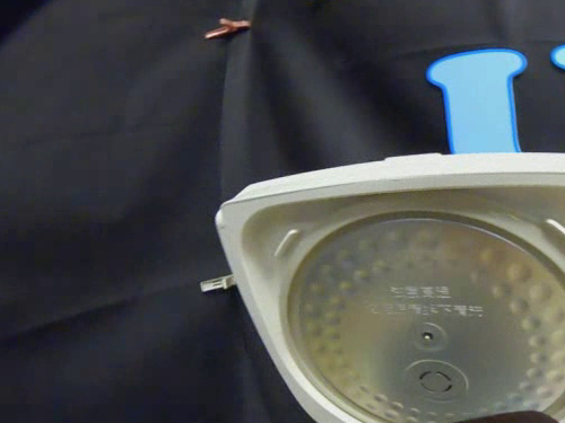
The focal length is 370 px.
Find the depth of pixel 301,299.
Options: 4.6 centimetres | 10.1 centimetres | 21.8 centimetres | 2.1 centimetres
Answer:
21.8 centimetres
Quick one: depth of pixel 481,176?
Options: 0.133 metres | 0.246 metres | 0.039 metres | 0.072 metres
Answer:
0.133 metres
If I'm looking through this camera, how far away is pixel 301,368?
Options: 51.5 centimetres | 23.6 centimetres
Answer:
23.6 centimetres
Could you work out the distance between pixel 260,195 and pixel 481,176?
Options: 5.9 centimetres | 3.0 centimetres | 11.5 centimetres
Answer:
11.5 centimetres
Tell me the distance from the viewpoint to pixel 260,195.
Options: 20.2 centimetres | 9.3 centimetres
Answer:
20.2 centimetres
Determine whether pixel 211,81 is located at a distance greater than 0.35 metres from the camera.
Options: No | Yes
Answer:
Yes
